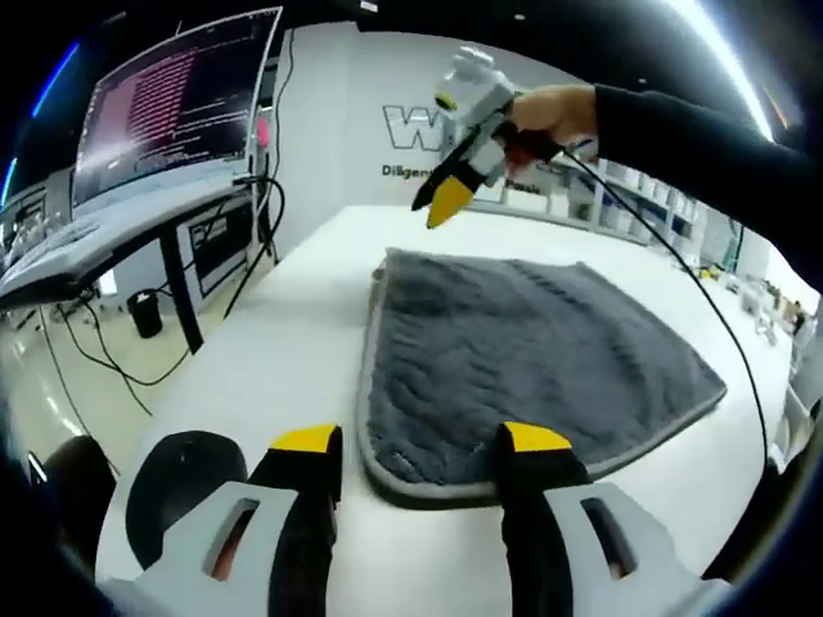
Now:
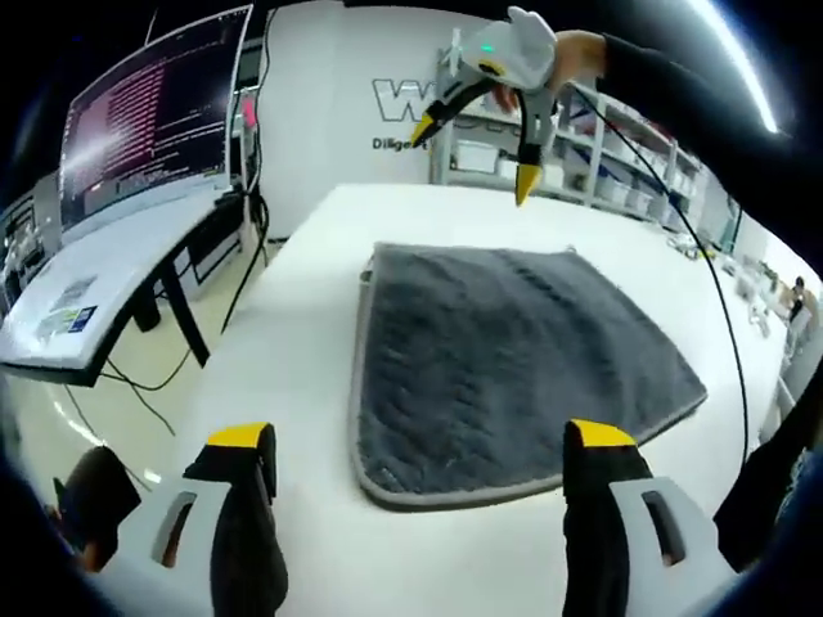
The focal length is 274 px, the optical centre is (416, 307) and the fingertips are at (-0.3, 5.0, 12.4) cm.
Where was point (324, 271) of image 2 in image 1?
[334, 270]
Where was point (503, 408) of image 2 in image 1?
[528, 395]
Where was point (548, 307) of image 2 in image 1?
[564, 309]
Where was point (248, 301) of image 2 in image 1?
[253, 293]
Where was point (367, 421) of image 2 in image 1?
[379, 403]
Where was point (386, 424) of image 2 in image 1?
[402, 409]
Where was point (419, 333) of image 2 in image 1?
[435, 324]
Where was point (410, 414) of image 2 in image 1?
[429, 399]
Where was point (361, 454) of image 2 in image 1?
[372, 436]
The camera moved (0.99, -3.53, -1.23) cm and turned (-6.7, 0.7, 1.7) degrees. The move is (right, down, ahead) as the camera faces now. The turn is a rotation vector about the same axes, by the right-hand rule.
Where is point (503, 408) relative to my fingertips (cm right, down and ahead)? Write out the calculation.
Same point in image 1: (528, 395)
Lens distortion: small
Without the rotation = (528, 395) rotated by (6.7, -0.7, -1.7) degrees = (523, 357)
Shift in y = 357 - 408 = -51 px
Pixels from centre = 357 - 307 = 50 px
Depth = (focal length · move down - pixels from centre · move ahead) / shift = (274 · (-3.53) - 50 · (-1.23)) / (-51) = (-967.22 - (-61.5)) / (-51) = -905.72 / (-51) = 17.8 cm
Right of the camera ≈ 6.2 cm
Down from the camera ≈ 7.2 cm
From the fingertips = (right, down, depth) - fingertips = (6.2, 7.2, 17.8) - (-0.3, 5.0, 12.4) = (6.5, 2.2, 5.4) cm
If I closed now, would that point be between the fingertips? no
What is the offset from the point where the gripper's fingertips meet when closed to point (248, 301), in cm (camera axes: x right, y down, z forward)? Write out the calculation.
Same point in image 1: (253, 293)
Lens distortion: large, but it mostly cancels out here
Without the rotation = (253, 293) rotated by (6.7, -0.7, -1.7) degrees = (246, 265)
Shift in y = 265 - 301 = -36 px
Pixels from centre = 265 - 307 = -42 px
Depth = (focal length · move down - pixels from centre · move ahead) / shift = (274 · (-3.53) - (-42) · (-1.23)) / (-36) = (-967.22 - 51.66) / (-36) = -1018.88 / (-36) = 28.3 cm
Right of the camera ≈ -20.1 cm
Down from the camera ≈ -0.7 cm
From the fingertips = (right, down, depth) - fingertips = (-20.1, -0.7, 28.3) - (-0.3, 5.0, 12.4) = (-19.8, -5.7, 15.9) cm
If I closed now, would that point be between the fingertips? no
